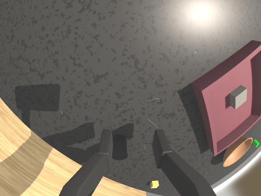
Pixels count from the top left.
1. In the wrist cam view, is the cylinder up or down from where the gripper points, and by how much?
Down: 2.7 cm.
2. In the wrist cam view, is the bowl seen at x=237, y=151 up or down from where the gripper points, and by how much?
Down: 13.5 cm.
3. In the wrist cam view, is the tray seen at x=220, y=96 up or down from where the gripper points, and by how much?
Up: 3.6 cm.
